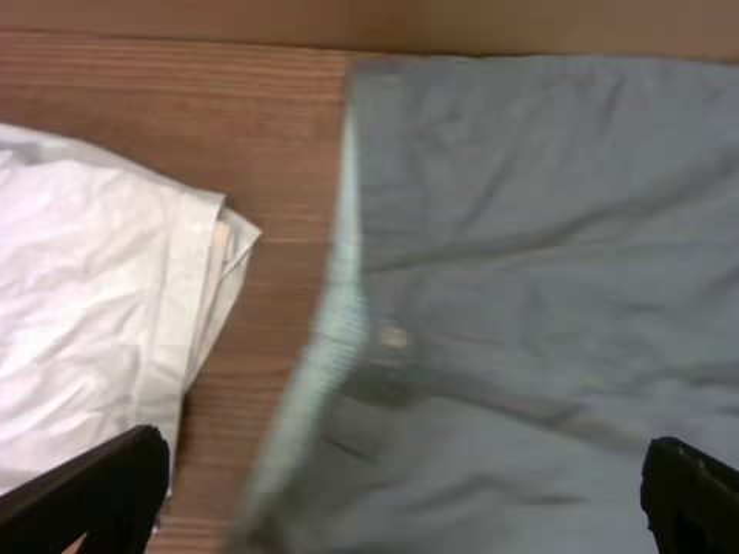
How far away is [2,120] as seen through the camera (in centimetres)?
42.8

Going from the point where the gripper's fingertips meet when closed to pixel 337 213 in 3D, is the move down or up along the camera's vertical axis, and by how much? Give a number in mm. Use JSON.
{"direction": "up", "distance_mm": 85}

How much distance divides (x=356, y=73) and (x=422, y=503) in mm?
346

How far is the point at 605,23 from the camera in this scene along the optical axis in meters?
0.358

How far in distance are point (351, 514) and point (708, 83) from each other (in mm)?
456

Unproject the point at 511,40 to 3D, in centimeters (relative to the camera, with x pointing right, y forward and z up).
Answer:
(11.4, 38.9, 18.8)

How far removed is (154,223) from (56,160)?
7.7 cm

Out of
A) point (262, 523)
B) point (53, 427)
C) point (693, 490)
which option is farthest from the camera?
point (262, 523)

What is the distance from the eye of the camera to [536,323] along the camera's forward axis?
383 mm

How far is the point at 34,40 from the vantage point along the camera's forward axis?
0.436 metres

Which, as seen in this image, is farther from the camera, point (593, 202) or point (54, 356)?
point (593, 202)

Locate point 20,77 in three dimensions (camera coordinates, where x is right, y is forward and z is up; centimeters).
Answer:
(-28.6, 43.2, 16.4)

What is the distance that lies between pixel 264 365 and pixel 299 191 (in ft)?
0.457

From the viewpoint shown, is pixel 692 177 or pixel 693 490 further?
pixel 692 177

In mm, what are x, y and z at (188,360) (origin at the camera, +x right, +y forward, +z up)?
(-125, 358, -58)

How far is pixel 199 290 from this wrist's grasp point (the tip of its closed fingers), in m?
0.291

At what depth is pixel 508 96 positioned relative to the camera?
1.341 feet

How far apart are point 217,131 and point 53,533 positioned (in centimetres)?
38.8

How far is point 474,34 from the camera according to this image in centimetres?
38.5

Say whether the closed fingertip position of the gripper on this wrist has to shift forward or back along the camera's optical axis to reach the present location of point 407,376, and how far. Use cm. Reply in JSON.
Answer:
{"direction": "forward", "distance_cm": 28.8}

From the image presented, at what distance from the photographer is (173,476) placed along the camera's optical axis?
0.381 m

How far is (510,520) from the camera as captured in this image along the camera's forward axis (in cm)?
36.4

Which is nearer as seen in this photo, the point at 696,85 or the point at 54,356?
the point at 54,356

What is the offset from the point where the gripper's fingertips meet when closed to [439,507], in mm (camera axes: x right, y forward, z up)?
(46, 273, -138)

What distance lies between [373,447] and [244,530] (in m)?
0.112

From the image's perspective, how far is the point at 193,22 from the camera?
403 millimetres

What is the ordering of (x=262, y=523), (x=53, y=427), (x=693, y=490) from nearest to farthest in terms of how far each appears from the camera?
1. (x=693, y=490)
2. (x=53, y=427)
3. (x=262, y=523)
